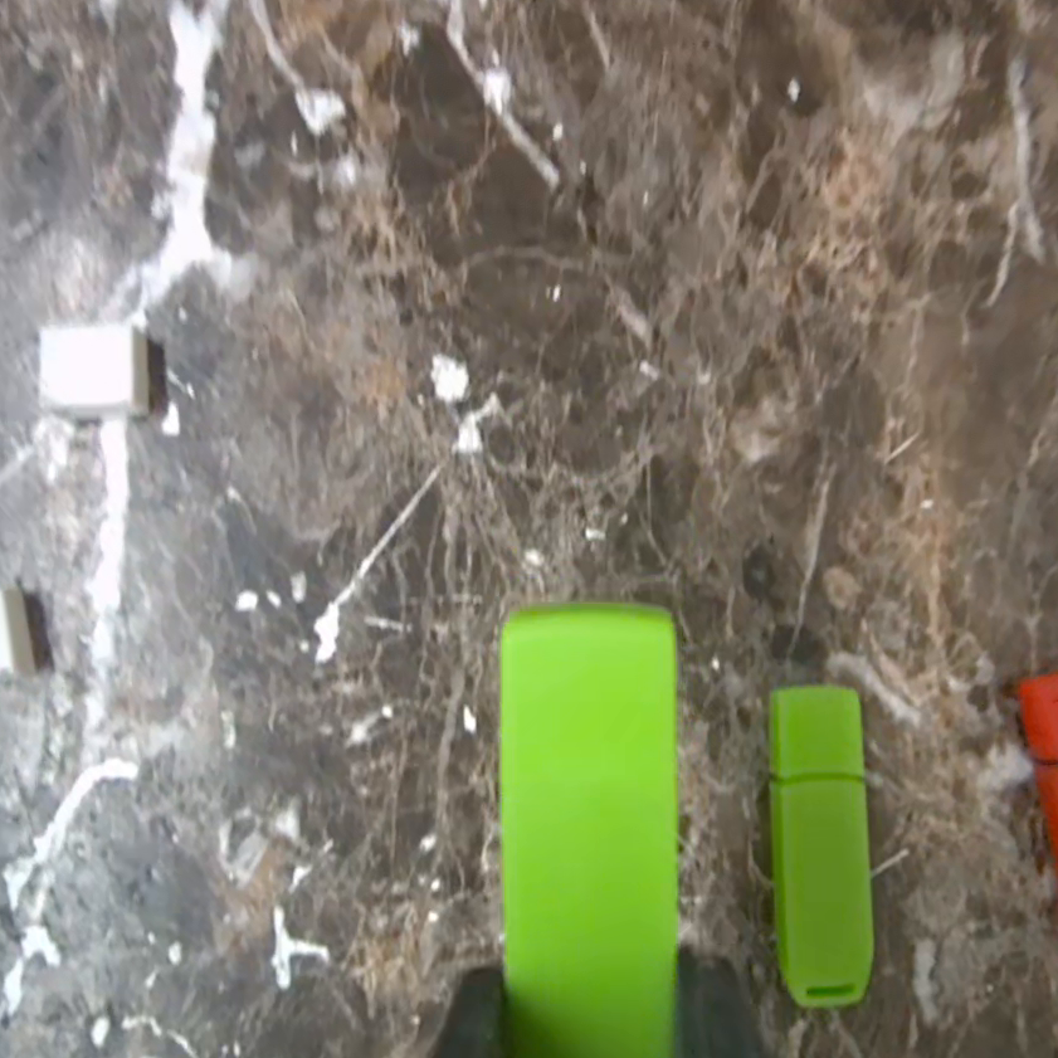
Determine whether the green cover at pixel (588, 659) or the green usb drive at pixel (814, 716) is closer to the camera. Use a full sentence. Of the green cover at pixel (588, 659) and the green usb drive at pixel (814, 716), the lower depth value goes to the green cover.
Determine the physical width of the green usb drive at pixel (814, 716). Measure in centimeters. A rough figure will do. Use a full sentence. The width of the green usb drive at pixel (814, 716) is 2 cm.
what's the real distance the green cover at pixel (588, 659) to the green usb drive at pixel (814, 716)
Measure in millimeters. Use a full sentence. The 3D distance between the green cover at pixel (588, 659) and the green usb drive at pixel (814, 716) comes to 104 mm.
